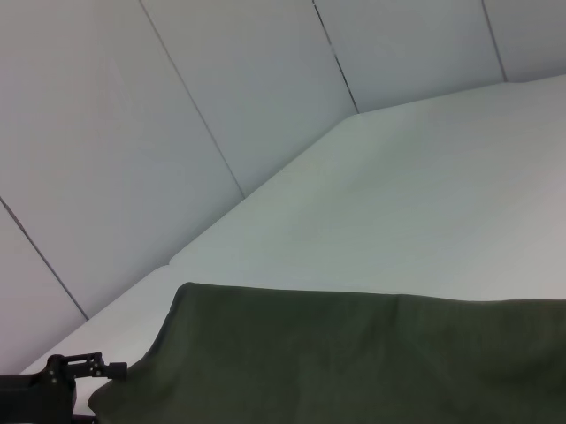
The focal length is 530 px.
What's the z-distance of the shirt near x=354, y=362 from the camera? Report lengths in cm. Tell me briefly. The shirt near x=354, y=362 sits 49.7 cm from the camera.
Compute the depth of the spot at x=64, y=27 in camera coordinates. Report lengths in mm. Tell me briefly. Looking through the camera, the spot at x=64, y=27 is about 879 mm away.
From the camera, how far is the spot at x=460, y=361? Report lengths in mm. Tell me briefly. The spot at x=460, y=361 lies at roughly 438 mm from the camera.
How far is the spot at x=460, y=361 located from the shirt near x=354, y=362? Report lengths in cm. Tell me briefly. The real-world distance between the spot at x=460, y=361 and the shirt near x=354, y=362 is approximately 10.0 cm.
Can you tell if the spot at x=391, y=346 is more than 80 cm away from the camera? Nope.
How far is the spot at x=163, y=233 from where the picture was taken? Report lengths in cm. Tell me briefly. The distance between the lens and the spot at x=163, y=233 is 101.8 cm.
